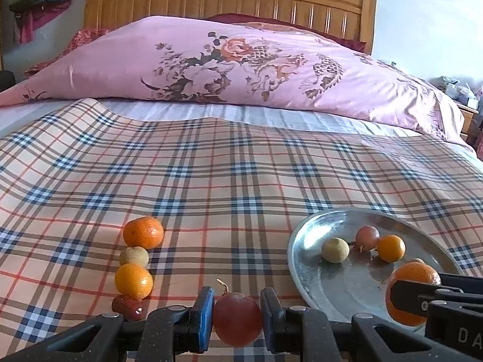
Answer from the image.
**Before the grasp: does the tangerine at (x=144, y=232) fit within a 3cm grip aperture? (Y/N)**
N.

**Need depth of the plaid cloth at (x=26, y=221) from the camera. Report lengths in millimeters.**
Roughly 327mm.

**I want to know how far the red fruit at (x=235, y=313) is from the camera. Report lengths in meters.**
Roughly 0.127m.

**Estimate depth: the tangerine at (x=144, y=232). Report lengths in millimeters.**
Roughly 301mm.

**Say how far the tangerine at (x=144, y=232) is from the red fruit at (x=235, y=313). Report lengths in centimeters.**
Roughly 20.1cm.

